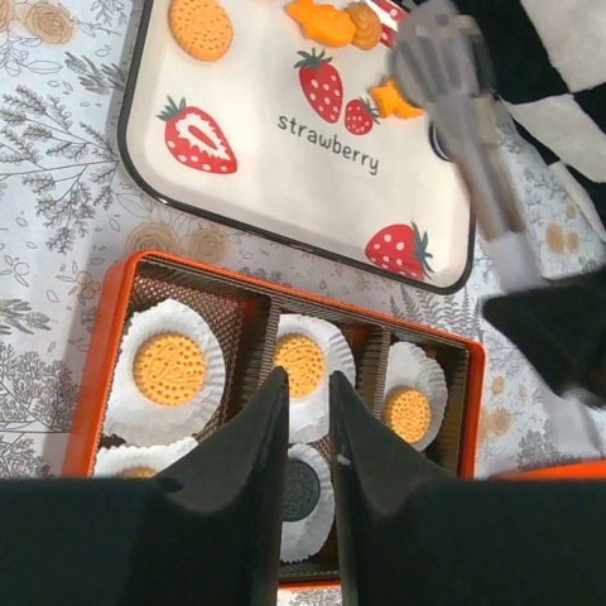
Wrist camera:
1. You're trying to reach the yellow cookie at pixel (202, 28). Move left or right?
left
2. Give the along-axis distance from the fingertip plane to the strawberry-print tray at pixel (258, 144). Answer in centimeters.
29.4 cm
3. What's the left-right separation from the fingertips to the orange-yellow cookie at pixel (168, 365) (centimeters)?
left by 9.9 cm
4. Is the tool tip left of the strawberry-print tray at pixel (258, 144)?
no
